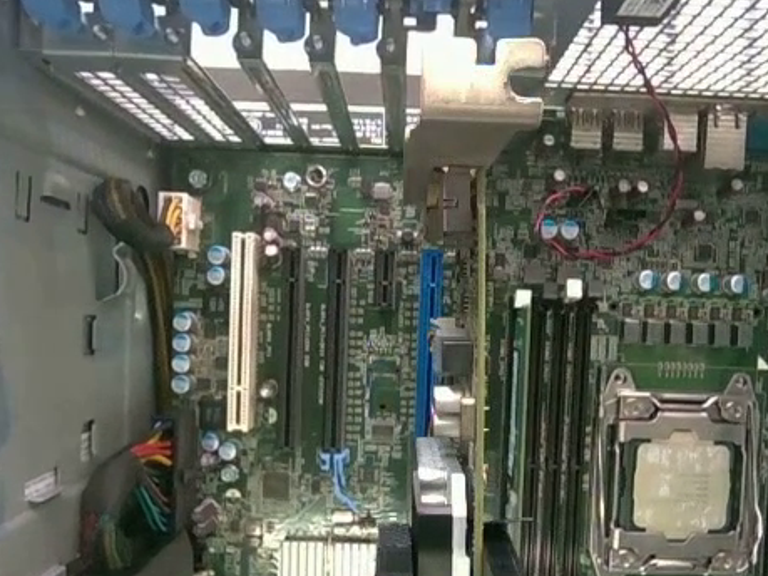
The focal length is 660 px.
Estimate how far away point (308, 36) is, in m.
0.184
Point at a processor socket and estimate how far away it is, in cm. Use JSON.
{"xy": [676, 489], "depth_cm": 29.5}
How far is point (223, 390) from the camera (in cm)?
29.5
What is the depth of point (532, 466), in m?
0.298
